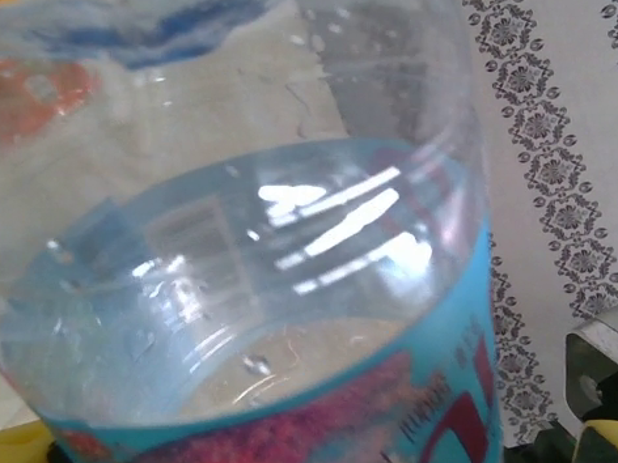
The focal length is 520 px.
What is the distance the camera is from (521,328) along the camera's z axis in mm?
680

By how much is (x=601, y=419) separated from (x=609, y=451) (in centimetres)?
10.1

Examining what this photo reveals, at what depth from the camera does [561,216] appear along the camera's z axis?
624 mm

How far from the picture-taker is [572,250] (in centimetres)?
62.5

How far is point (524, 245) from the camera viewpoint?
65.4 cm

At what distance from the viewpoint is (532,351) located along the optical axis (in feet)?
2.23

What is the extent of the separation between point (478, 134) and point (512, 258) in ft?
0.55

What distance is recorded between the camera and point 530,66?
23.70 inches

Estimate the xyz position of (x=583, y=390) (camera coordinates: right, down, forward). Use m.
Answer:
(0.093, 0.054, 0.167)

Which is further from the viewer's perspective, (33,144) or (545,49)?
(545,49)

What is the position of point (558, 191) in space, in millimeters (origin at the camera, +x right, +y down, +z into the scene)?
(307, -49, 618)

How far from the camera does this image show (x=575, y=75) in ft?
1.91

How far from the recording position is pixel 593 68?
57.0cm

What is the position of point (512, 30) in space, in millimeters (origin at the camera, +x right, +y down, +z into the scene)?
(241, -238, 603)

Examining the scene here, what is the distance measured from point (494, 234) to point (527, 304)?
0.340 feet

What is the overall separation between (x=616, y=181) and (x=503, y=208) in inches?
5.24

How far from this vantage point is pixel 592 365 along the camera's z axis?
0.513 ft

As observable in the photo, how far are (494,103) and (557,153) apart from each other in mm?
98
